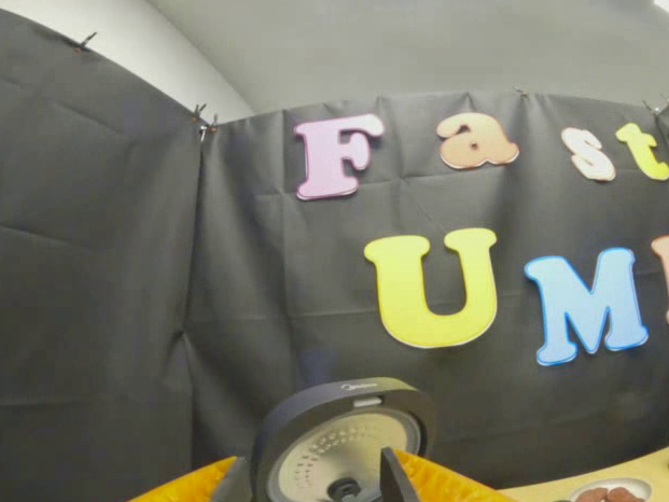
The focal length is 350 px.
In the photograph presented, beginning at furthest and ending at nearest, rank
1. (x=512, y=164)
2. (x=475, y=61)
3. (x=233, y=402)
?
(x=475, y=61), (x=512, y=164), (x=233, y=402)

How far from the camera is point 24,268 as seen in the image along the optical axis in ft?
1.66

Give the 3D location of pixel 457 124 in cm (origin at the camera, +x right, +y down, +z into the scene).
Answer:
(42.4, -50.1, 106.2)

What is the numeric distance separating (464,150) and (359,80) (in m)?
1.92

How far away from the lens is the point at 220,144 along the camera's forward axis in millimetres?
1259

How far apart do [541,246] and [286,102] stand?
8.708ft

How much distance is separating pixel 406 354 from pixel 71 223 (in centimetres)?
91.7

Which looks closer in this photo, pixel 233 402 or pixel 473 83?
pixel 233 402

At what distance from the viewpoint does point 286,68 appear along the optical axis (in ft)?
7.86

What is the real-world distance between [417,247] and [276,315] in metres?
0.45

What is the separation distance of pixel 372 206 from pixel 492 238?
1.198 ft

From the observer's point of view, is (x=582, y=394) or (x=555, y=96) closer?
(x=582, y=394)

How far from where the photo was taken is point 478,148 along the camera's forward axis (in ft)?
3.30

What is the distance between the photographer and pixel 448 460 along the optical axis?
665mm

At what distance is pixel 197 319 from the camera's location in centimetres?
98.5

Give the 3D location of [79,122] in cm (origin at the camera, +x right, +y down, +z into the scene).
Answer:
(-69.7, -43.7, 70.4)

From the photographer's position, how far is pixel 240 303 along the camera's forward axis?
0.97m

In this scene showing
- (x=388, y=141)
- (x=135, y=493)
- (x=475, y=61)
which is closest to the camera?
(x=135, y=493)

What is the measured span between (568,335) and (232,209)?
1104 millimetres

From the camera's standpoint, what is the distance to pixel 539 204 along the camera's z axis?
0.88 metres

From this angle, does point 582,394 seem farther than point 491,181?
No

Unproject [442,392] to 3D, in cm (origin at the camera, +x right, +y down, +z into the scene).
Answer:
(27.1, 38.6, 74.6)

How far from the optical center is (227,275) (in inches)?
39.89
